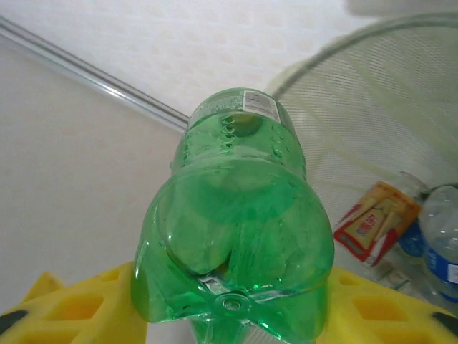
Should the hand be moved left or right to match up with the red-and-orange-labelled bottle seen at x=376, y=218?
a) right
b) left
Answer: a) right
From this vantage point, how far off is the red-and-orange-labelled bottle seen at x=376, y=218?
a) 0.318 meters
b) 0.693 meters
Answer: a) 0.318 meters
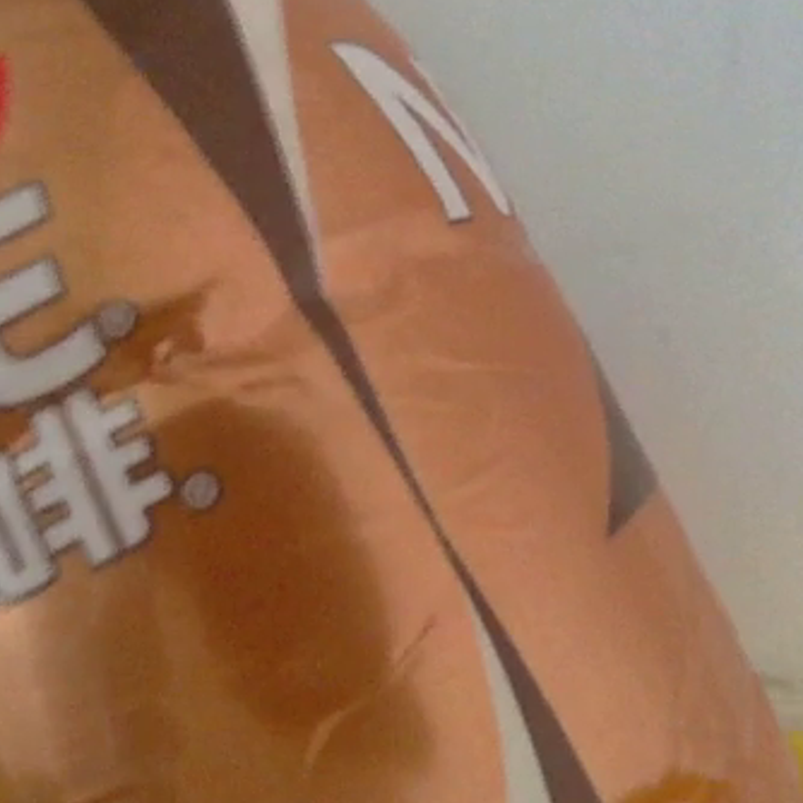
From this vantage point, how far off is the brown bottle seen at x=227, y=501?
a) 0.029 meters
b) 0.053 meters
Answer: b) 0.053 meters
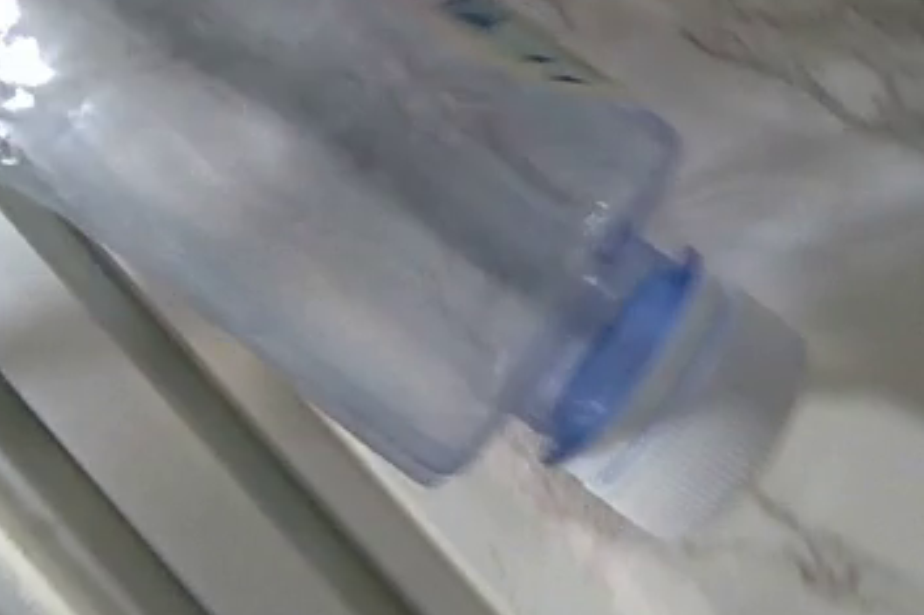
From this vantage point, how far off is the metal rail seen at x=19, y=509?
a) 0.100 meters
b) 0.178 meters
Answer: b) 0.178 meters
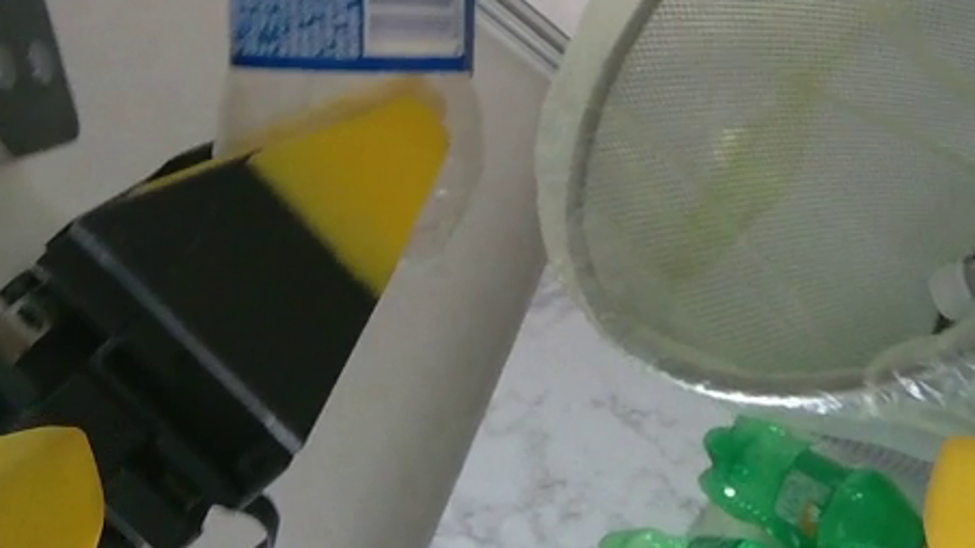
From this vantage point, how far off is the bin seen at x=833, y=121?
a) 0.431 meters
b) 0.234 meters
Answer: a) 0.431 meters
